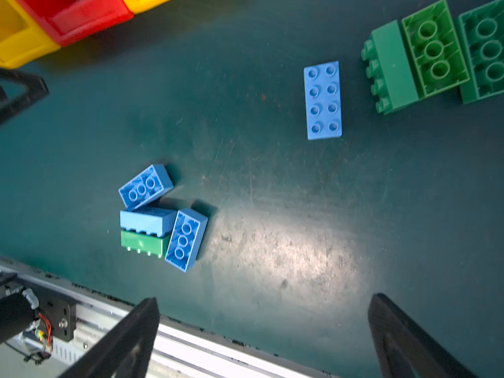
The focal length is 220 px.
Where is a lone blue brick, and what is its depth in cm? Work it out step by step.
Location: (322, 99)
Opposite edges: (305, 101), (340, 99)
Size in the image = √((340 − 305)² + (101 − 99)²) = 35 px
True size ≈ 3.2 cm
Depth = focal length × true size ÷ size in the image = 220 × 3.2 ÷ 35 = 20.1 cm
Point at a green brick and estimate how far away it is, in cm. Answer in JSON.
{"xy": [140, 241], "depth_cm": 27.5}
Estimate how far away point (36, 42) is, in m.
0.283
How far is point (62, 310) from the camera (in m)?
0.353
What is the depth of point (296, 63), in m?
0.232
